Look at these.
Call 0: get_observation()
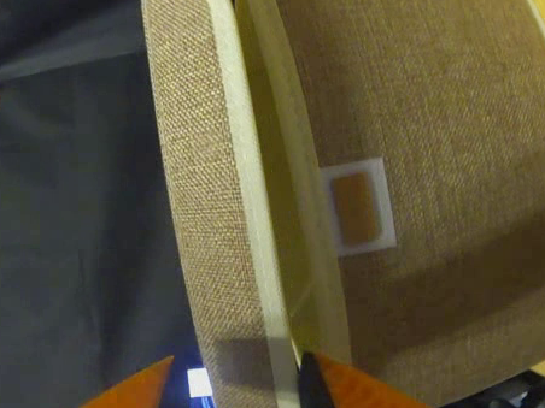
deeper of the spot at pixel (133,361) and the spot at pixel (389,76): spot at pixel (133,361)
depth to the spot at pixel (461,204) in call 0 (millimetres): 162
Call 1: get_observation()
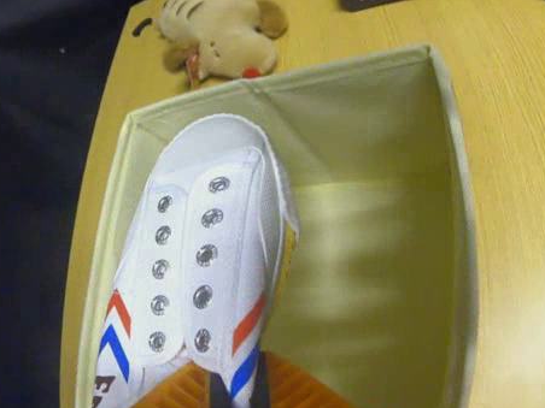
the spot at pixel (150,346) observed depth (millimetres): 135
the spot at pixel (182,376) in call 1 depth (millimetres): 121
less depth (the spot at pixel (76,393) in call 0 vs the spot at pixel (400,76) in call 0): spot at pixel (400,76) in call 0
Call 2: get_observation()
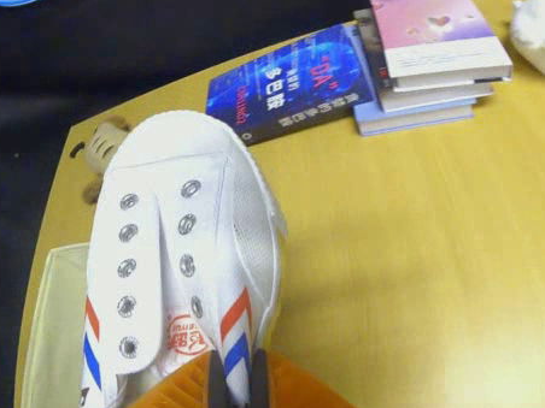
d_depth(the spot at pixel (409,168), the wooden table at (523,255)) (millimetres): 120
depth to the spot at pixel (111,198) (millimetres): 166
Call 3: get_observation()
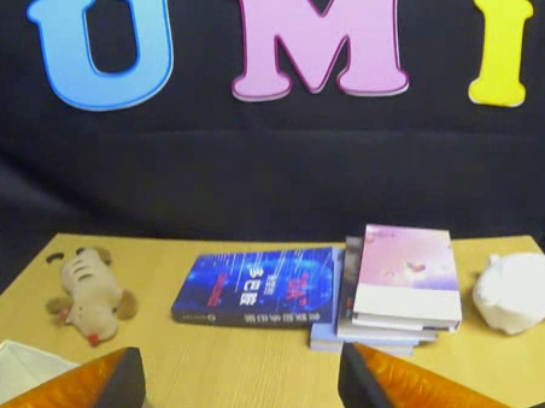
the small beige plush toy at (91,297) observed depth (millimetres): 624
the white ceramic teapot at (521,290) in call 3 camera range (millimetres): 517
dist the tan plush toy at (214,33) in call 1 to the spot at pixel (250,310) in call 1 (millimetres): 394
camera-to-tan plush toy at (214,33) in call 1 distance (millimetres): 414
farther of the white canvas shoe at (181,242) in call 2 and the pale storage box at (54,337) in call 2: pale storage box
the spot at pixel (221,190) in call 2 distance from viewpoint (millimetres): 160
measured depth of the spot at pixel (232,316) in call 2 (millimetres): 133
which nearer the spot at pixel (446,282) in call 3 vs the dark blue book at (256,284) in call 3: spot at pixel (446,282) in call 3
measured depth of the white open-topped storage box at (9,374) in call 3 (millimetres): 382
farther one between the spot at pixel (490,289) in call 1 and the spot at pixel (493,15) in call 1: spot at pixel (493,15) in call 1
